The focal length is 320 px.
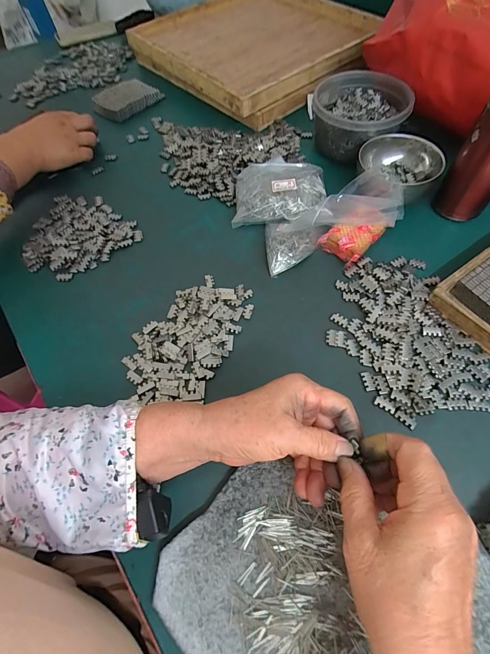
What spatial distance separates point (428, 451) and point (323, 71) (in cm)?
67.7

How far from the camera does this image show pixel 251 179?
1.563 feet

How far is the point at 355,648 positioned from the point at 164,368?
27.8cm

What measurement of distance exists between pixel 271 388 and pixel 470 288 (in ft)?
0.91

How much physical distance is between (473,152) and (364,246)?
16.7 centimetres

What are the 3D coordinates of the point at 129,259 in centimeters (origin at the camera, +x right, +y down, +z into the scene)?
(-16.4, -9.6, 45.5)

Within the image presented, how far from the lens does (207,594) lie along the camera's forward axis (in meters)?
0.25

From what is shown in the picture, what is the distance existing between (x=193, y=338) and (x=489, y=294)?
1.104ft

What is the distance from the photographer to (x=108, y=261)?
1.480 ft

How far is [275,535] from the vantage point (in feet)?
0.87

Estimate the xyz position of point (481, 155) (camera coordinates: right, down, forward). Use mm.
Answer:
(283, -205, 383)

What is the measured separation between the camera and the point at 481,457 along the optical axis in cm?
29.6

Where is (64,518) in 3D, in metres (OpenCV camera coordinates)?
(-0.136, 0.144, 0.241)

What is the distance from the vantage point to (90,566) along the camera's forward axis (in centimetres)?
32.4

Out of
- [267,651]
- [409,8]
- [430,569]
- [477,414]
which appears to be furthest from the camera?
[409,8]

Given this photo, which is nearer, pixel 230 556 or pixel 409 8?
pixel 230 556

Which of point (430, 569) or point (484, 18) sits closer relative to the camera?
point (430, 569)

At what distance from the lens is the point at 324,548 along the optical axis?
0.26m

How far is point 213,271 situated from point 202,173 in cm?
19.4

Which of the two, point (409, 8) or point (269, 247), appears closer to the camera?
point (269, 247)

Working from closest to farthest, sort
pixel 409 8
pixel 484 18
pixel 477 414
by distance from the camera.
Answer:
1. pixel 477 414
2. pixel 484 18
3. pixel 409 8

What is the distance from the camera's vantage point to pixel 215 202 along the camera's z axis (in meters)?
0.50

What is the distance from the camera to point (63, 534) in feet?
0.78
